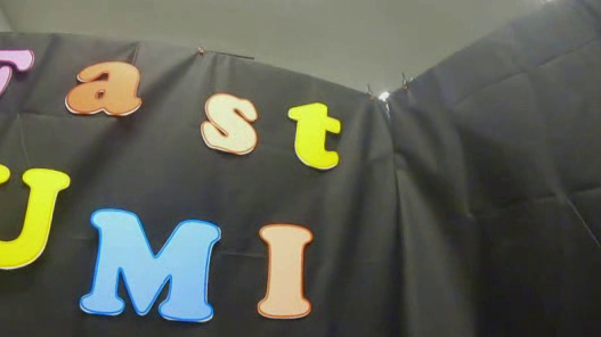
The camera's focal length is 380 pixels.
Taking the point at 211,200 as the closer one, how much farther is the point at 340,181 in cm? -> 22 cm
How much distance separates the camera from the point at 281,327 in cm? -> 89 cm
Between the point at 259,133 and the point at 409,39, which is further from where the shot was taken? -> the point at 409,39
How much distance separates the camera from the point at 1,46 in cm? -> 88 cm
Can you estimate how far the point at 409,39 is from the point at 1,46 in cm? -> 254 cm
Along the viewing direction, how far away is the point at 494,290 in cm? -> 78 cm
